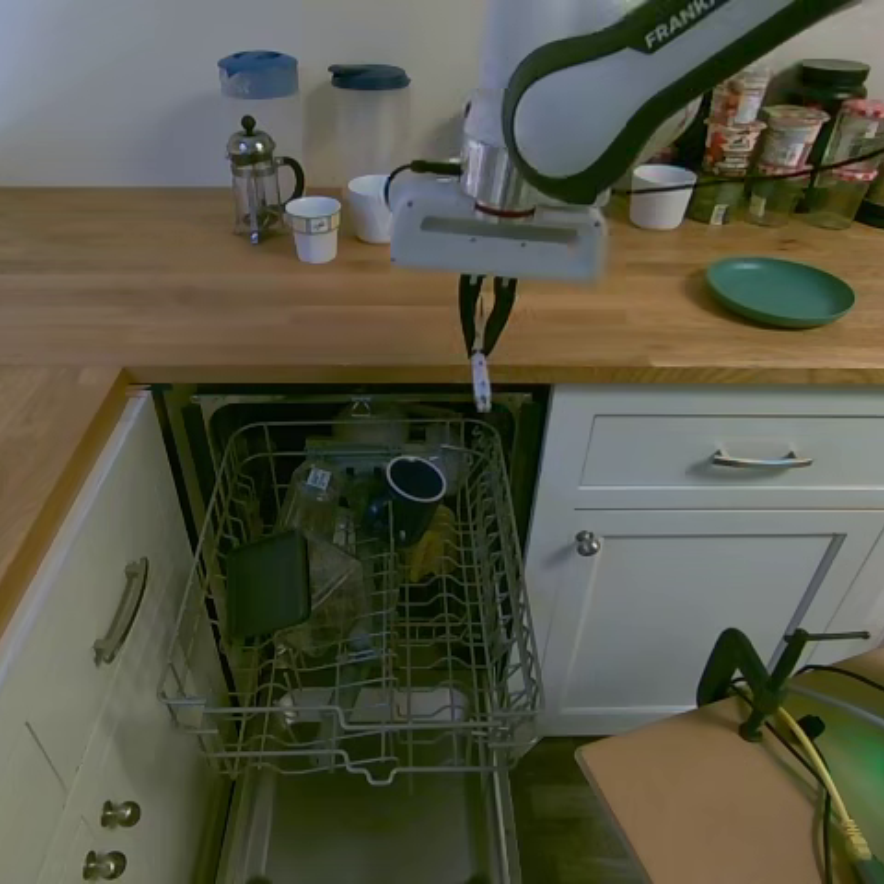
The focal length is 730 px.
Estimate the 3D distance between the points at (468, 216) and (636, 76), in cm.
23.3
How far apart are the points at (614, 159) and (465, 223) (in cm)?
20.6
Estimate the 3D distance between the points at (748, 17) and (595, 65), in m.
0.09
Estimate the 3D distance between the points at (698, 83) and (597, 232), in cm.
22.8
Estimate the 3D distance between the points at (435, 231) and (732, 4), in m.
0.31
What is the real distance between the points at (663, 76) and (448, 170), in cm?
23.8
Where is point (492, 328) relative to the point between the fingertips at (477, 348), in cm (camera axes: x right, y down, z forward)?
1.2, -1.7, -2.9
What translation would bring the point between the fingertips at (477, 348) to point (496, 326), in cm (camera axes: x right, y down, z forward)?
1.5, -1.9, -3.0
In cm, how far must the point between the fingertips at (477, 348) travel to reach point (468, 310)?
5.5
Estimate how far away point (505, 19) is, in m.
0.54
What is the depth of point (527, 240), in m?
0.67
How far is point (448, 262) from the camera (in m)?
0.69
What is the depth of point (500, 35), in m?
0.55
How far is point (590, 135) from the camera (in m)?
0.46
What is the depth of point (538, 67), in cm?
46.8
